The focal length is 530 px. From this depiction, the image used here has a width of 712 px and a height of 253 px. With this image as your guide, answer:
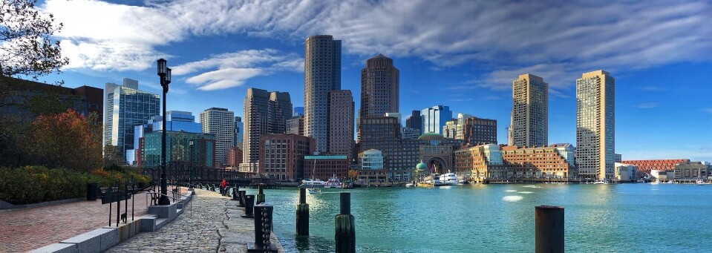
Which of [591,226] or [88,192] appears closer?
[88,192]

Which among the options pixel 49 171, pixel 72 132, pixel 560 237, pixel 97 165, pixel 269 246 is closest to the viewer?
pixel 560 237

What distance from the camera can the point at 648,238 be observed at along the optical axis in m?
42.8

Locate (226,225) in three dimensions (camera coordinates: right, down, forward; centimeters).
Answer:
(-614, 470, 2511)

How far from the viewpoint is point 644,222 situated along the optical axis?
56.2m

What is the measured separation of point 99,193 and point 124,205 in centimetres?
722

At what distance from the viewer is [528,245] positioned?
35.6 meters

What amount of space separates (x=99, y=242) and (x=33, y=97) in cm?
1277

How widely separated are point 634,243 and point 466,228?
13495 millimetres

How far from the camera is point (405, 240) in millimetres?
37688

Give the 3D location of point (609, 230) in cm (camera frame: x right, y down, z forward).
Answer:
(2293, 939, 4797)

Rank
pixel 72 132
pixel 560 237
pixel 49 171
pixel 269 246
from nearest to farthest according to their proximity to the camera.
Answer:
pixel 560 237 < pixel 269 246 < pixel 49 171 < pixel 72 132

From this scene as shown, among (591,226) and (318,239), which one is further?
(591,226)

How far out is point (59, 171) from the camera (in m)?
31.9

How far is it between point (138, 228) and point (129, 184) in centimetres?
2491

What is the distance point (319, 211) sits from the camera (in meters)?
64.0

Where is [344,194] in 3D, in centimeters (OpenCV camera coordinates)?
(-53, 323, 2512)

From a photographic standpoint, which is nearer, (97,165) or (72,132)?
(72,132)

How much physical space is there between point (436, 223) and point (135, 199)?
27.9 meters

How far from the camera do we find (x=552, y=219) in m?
10.8

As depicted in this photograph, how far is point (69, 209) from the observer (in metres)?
25.4

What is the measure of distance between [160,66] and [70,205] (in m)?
9.56

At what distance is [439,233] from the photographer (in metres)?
43.1
